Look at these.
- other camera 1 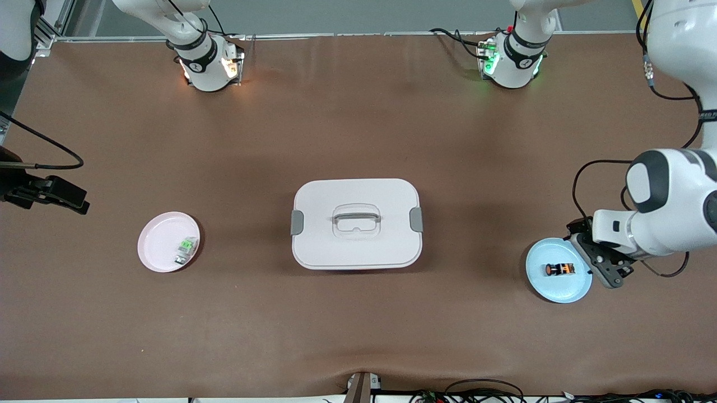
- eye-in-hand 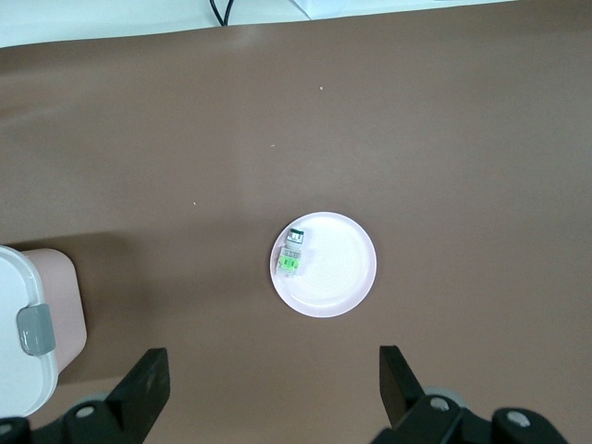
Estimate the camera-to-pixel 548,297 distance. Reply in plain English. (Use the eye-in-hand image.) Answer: Estimated at 662 mm.
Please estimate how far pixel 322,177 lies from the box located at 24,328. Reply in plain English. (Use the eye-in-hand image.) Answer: About 485 mm, straight-line.
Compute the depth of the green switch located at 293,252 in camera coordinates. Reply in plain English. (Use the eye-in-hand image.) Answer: That's 605 mm.
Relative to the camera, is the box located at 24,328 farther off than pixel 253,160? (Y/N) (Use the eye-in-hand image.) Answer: N.
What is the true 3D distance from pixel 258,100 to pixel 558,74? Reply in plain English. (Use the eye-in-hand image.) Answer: roughly 535 mm
